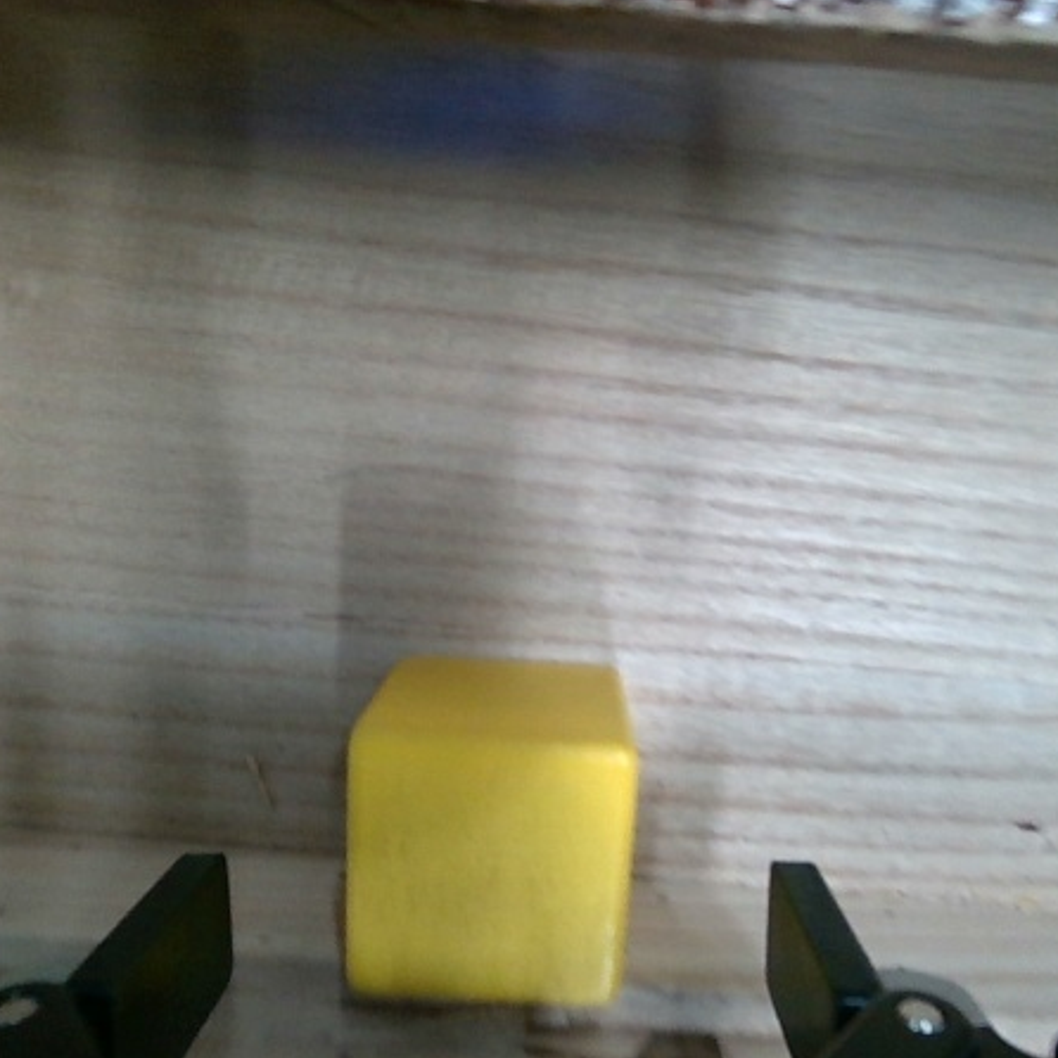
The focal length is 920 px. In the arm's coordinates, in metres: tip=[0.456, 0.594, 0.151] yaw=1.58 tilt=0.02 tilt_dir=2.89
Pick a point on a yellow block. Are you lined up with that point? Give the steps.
Yellow block: pixel (489, 826)
Spot straight below the gripper: (507, 883)
Gap right in the picture ~ -0.002 m
Gap up in the picture ~ 0.014 m
Picture right, in the arm's axes = (cos(yaw), sin(yaw)) = (cos(1.58), sin(1.58)) = (-0.009, 1.000)
Picture up, in the arm's axes = (-sin(yaw), cos(yaw)) = (-1.000, -0.009)
Move = gap right * picture right + gap up * picture up = -0.002 * (-0.009, 1.000) + 0.014 * (-1.000, -0.009) = (-0.014, -0.002) m
New position = tip + move = (0.456, 0.594) + (-0.014, -0.002) = (0.442, 0.592) m
Length of the move = sqrt((-0.014)**2 + (-0.002)**2) = 0.014 m
Lined up (within 0.02 m)? 0.014 < 0.02, so yes
